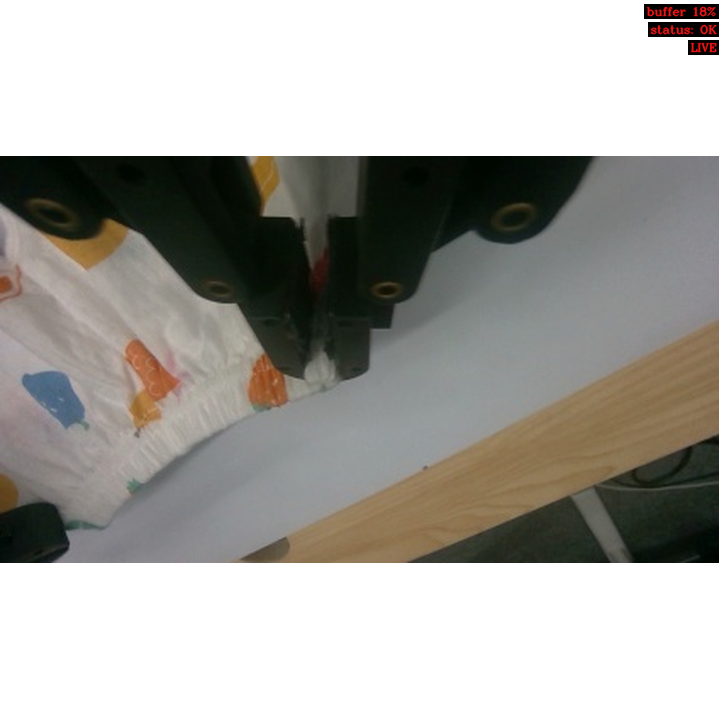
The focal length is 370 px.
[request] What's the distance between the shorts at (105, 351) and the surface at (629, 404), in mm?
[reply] approx 262 mm
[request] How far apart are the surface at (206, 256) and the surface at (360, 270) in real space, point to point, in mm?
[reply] That's roughly 27 mm.
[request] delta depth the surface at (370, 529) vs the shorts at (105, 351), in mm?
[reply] 104 mm.
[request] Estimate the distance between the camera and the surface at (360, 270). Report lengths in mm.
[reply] The camera is 68 mm from the surface at (360, 270).
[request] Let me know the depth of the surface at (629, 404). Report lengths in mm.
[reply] 201 mm or so.
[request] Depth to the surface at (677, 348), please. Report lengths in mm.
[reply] Estimated at 182 mm.
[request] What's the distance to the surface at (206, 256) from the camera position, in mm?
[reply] 64 mm from the camera.
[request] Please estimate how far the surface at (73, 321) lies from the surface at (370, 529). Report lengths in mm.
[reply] approx 215 mm
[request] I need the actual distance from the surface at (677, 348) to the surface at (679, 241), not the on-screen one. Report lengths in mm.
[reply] About 71 mm.
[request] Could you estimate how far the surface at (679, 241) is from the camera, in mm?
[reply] I'd say 136 mm.
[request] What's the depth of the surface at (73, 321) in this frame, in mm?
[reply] 144 mm, roughly.
